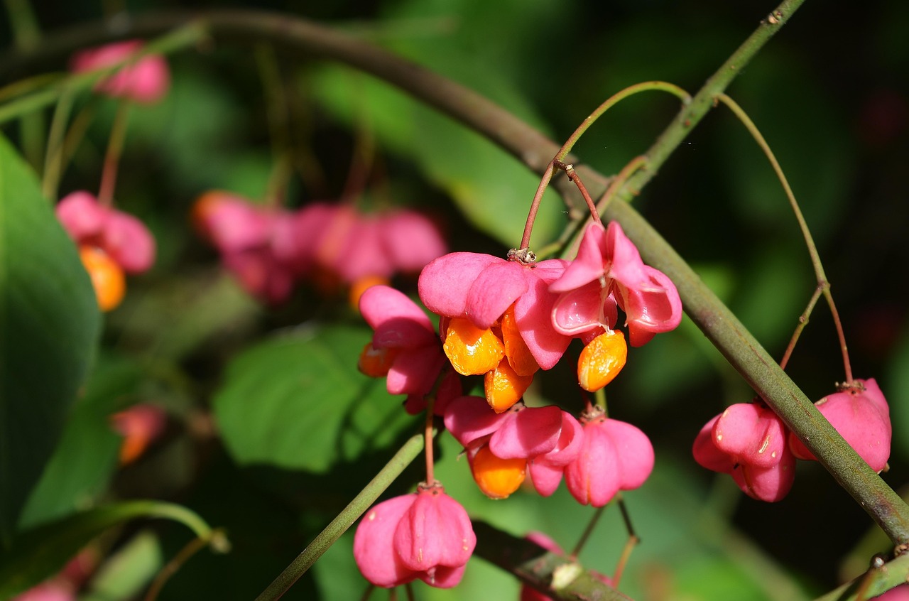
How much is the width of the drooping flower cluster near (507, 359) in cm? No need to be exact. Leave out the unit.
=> 4
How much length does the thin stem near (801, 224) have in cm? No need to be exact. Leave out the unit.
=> 3
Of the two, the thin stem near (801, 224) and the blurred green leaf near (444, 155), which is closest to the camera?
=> thin stem
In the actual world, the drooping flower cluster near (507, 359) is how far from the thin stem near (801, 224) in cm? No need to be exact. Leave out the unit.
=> 3
